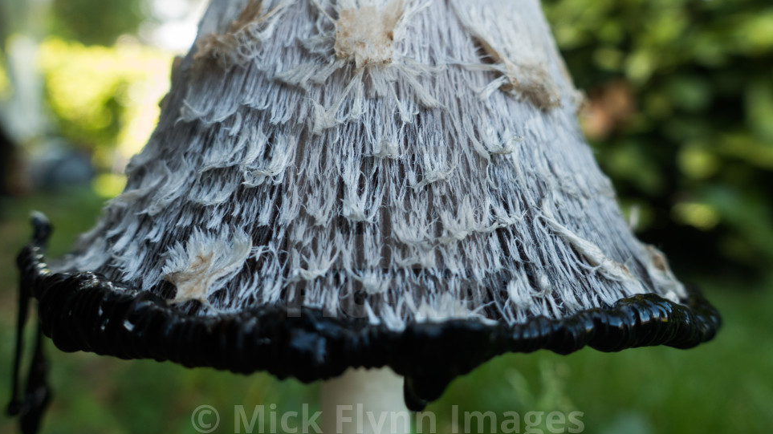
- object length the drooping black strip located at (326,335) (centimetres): 4.2
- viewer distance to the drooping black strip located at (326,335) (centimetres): 4.0
